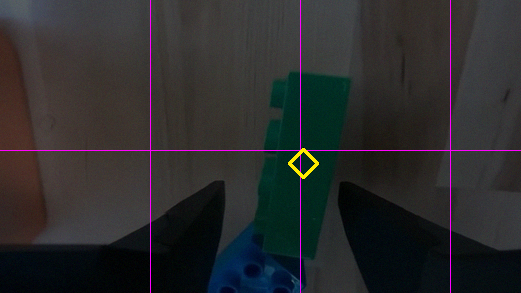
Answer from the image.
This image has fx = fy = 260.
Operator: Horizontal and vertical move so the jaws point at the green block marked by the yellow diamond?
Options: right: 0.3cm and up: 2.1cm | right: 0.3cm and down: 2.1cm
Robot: right: 0.3cm and up: 2.1cm
